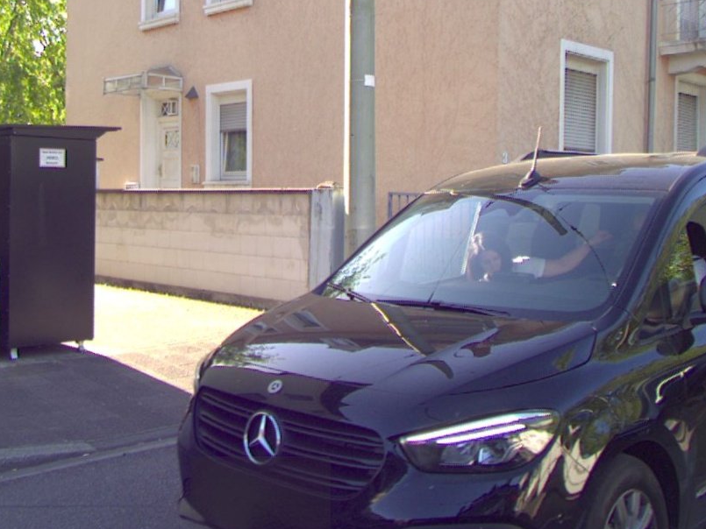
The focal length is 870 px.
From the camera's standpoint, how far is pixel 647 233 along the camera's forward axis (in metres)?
3.93

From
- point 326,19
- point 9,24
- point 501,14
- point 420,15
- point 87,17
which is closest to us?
point 501,14

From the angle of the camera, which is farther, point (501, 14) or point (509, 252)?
point (501, 14)

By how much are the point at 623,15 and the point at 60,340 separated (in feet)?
36.3

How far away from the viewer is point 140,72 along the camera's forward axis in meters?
16.5

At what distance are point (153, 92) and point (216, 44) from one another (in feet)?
7.84

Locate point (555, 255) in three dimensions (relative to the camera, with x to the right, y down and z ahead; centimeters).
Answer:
(112, -6, 521)

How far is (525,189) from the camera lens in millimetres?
4354

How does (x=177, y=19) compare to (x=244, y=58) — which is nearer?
(x=244, y=58)

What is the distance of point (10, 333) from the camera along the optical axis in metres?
7.10

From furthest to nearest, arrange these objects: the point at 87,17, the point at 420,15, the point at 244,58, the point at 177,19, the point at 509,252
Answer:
the point at 87,17, the point at 177,19, the point at 244,58, the point at 420,15, the point at 509,252

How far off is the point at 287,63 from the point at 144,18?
4.36 metres

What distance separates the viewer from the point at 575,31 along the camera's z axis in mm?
13998

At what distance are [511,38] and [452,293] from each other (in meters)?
9.51

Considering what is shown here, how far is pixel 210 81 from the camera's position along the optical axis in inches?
647

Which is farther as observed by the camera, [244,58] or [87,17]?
[87,17]

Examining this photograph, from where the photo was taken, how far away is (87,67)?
1932 centimetres

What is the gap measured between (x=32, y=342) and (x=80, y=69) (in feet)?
44.0

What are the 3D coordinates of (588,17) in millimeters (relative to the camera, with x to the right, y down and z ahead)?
(3626, -3748, 14210)

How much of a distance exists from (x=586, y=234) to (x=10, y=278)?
4570mm

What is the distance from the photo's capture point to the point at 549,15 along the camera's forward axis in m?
13.3

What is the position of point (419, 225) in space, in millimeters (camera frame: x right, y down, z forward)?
(342, -207, 4830)

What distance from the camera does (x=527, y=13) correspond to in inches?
508
